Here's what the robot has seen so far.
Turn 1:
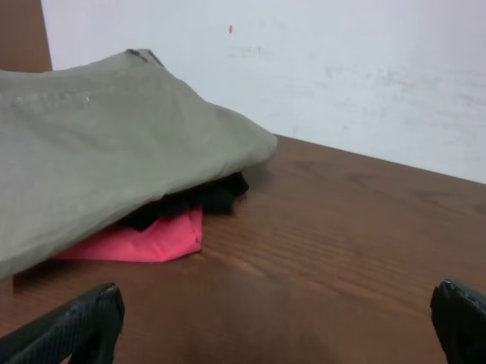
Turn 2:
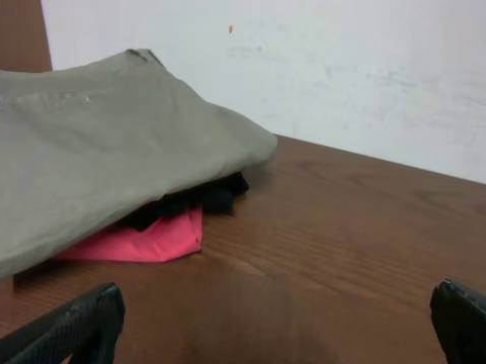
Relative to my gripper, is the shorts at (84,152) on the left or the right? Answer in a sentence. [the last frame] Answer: To grasp the shorts at (84,152), the jaws have to slide left.
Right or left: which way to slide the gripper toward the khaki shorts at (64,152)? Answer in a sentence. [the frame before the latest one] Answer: The lateral correction needed for the khaki shorts at (64,152) is to the left.
